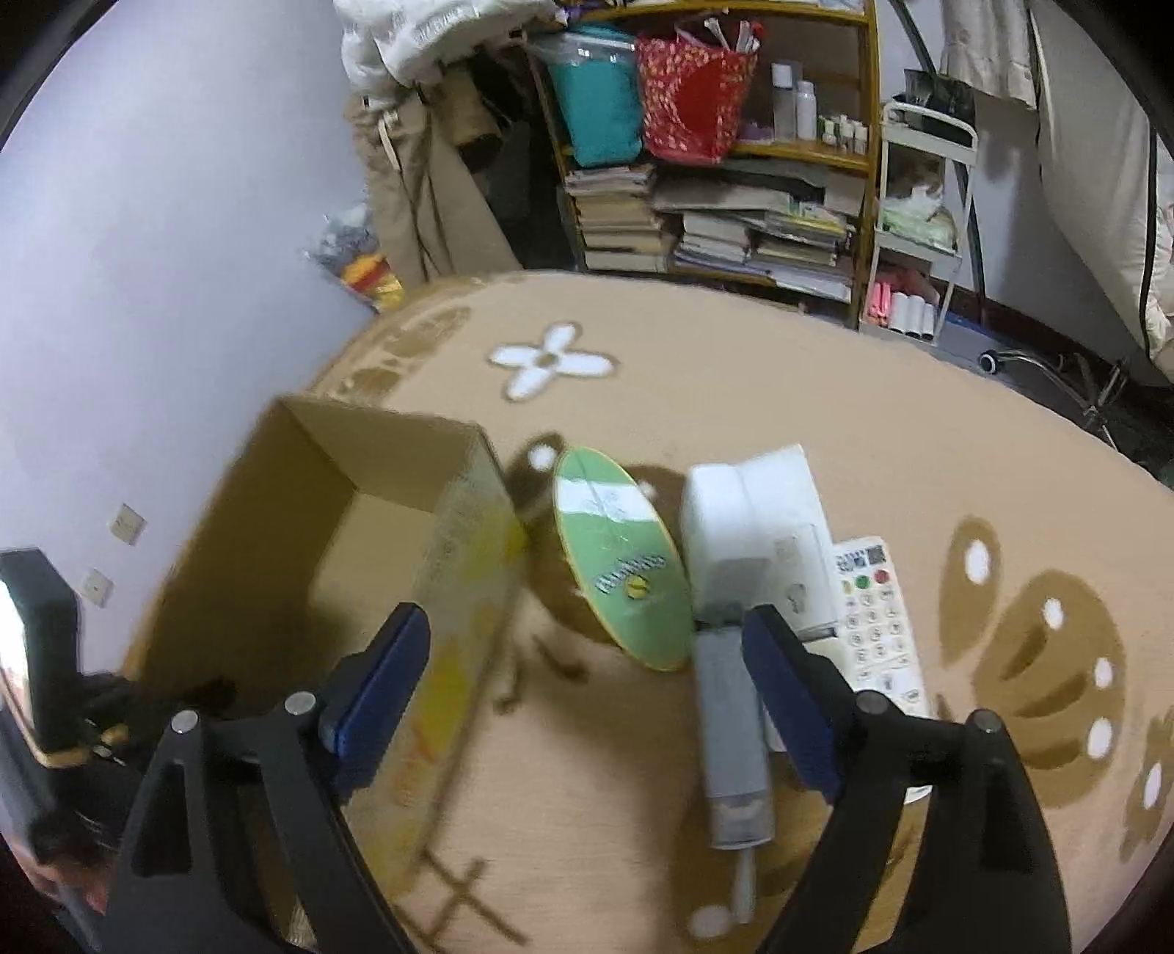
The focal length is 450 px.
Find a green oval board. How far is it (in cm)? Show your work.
Position in the image: (621, 566)
Edge pixels: (574, 580), (671, 537)
Span in the image = √((671 - 574)² + (580 - 537)²) = 106 px
Physical span ≈ 5.7 cm
Depth = focal length × physical span / span in the image = 450 × 5.7 / 106 = 24.2 cm
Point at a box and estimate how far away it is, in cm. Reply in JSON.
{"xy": [309, 514], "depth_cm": 25.3}
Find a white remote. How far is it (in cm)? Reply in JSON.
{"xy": [877, 621], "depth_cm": 18.4}
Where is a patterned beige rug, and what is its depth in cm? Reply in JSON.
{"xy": [734, 382], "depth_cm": 30.4}
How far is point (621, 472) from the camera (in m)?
0.270
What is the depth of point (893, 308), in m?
0.766
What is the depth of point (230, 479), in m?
0.190
